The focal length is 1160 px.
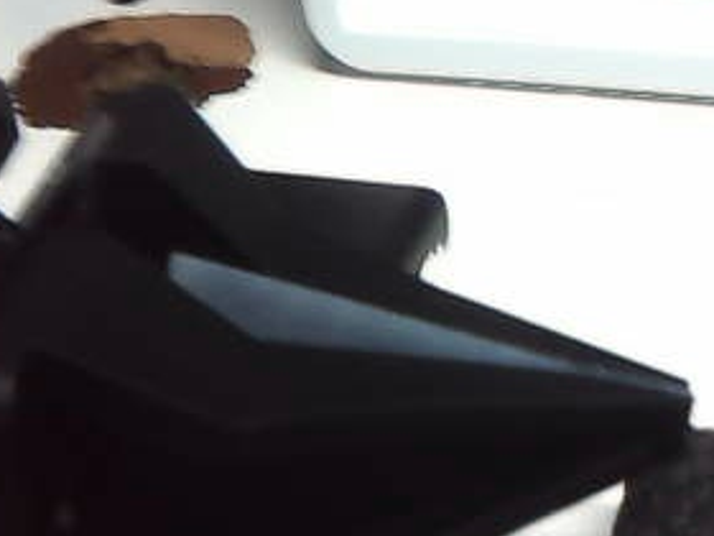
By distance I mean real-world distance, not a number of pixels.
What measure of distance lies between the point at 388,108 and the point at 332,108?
1.7 cm

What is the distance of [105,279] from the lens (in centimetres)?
12.7

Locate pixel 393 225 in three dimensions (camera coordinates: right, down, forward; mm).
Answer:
(8, -10, 268)

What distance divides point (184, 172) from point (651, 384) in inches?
2.59

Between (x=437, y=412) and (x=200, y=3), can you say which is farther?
(x=200, y=3)

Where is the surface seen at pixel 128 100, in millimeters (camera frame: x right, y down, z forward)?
(-30, -22, 163)

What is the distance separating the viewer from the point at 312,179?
0.28 meters

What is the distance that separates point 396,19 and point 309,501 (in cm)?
25.8

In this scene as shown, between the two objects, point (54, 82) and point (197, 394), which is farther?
point (54, 82)

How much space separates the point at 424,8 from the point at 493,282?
0.13m

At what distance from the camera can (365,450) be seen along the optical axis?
0.13 m

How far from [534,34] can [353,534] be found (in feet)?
0.79

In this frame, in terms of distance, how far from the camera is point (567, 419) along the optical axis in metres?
0.13

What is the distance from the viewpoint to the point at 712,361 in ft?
0.77

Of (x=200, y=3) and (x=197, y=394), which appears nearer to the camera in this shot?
(x=197, y=394)

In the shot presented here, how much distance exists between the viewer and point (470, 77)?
36.0 centimetres

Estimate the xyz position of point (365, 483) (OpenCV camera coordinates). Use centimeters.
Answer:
(0.1, 2.4, 13.1)

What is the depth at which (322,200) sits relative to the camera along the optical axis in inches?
10.89

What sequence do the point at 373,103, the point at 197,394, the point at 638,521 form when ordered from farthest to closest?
the point at 373,103, the point at 638,521, the point at 197,394

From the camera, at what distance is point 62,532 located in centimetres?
12.0

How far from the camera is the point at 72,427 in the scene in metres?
0.12

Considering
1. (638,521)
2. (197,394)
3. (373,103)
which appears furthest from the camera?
(373,103)

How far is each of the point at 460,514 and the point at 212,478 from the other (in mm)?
29
